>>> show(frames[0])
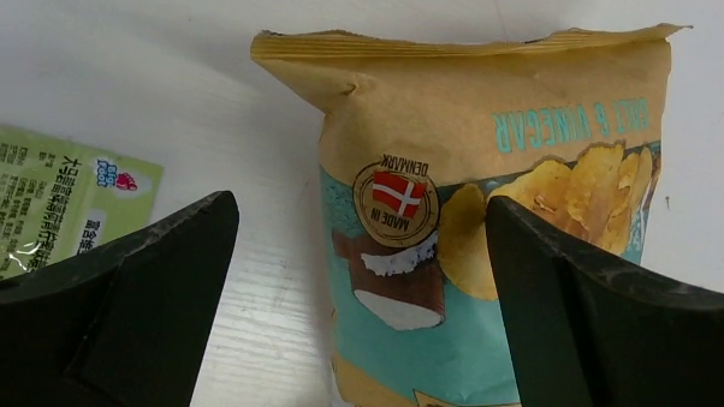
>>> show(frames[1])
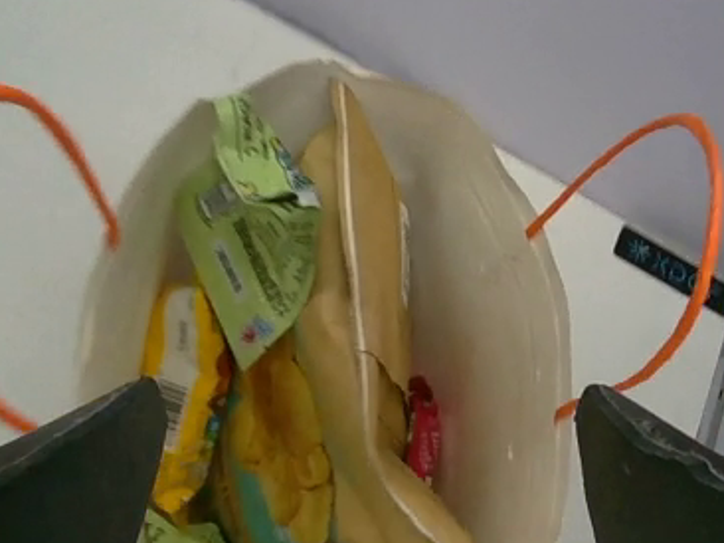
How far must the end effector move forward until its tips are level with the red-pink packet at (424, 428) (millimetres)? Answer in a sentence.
The along-axis distance from the fingertips to the red-pink packet at (424, 428) works out to 118 millimetres.
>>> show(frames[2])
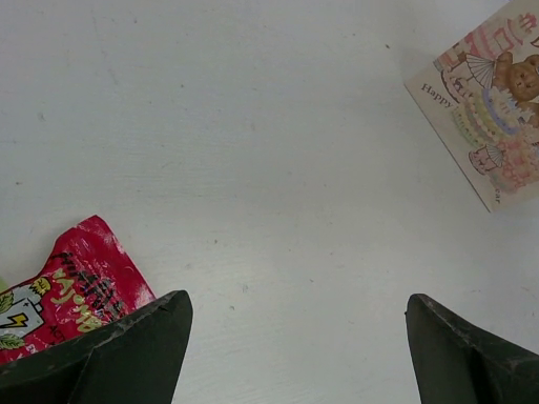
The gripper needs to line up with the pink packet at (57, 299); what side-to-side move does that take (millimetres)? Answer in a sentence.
Measured left/right from the fingertips, the pink packet at (57, 299) sits 152 millimetres to the left.
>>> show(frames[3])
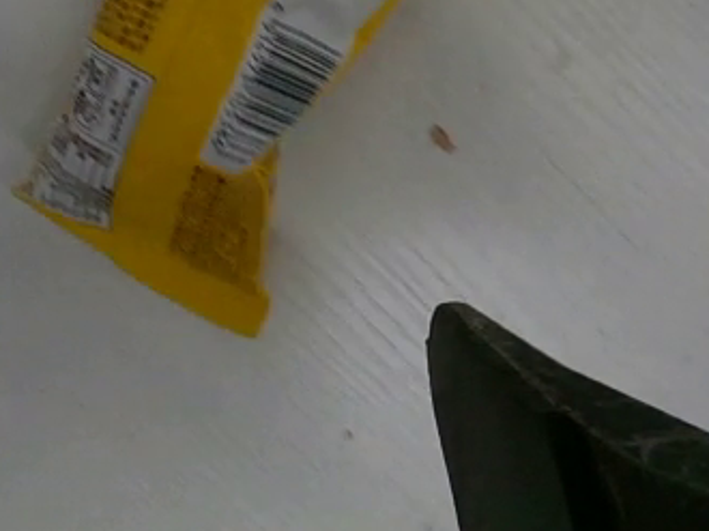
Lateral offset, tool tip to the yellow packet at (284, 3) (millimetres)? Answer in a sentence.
Seen from the wrist camera, the yellow packet at (284, 3) is offset from the fingertips by 14 millimetres to the right.
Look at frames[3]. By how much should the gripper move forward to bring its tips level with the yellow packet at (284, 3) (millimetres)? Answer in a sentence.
Along where the gripper points, the separation between its tips and the yellow packet at (284, 3) is 52 millimetres.
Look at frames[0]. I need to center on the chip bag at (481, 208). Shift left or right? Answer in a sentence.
To reach the chip bag at (481, 208), the hand has to go right.
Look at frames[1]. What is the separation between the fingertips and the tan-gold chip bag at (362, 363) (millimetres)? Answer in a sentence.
The distance from the fingertips to the tan-gold chip bag at (362, 363) is 140 millimetres.
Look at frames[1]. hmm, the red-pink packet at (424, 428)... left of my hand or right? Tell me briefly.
The red-pink packet at (424, 428) lies to the gripper's right.
